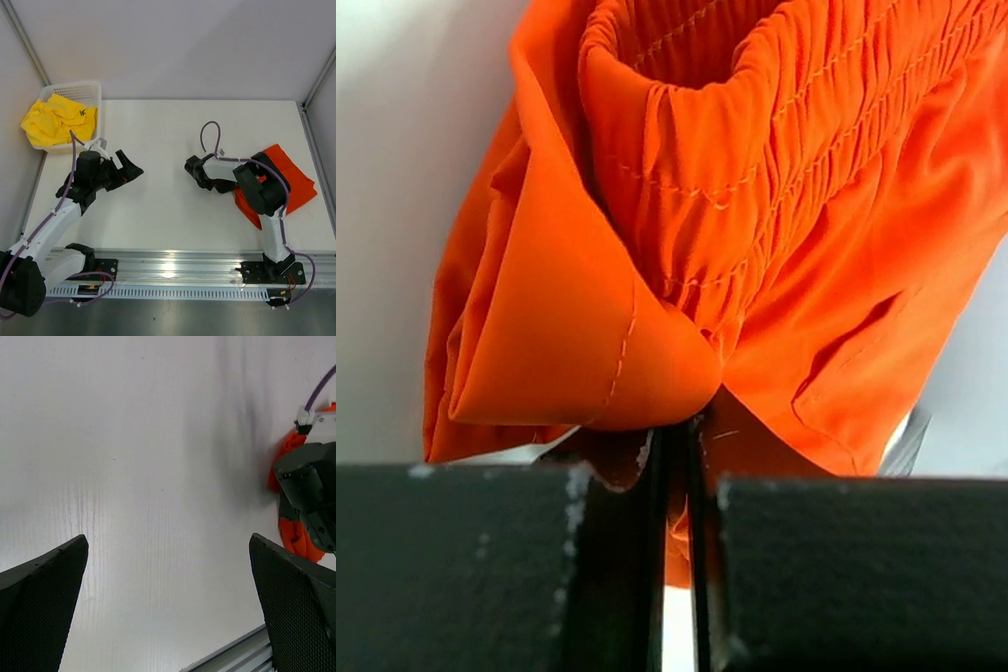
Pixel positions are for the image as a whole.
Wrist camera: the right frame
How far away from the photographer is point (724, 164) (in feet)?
0.416

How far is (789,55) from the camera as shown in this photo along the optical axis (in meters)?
0.138

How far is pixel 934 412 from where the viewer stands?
0.503m

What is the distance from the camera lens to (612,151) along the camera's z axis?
0.390 feet

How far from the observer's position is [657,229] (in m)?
0.125

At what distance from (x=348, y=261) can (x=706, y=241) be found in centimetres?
7.3

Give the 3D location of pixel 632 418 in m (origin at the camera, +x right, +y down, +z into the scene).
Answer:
(-0.007, 0.015, 0.099)

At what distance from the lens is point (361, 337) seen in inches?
4.02

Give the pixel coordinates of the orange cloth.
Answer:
(825, 209)

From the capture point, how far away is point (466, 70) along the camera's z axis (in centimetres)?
10.2

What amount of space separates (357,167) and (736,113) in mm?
77

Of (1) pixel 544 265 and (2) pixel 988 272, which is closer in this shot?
(1) pixel 544 265

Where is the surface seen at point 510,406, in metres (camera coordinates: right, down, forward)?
(-0.029, 0.013, 0.098)

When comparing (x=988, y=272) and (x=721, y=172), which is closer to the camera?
(x=721, y=172)

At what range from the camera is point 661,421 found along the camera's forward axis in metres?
0.100

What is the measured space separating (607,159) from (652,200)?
0.013 m
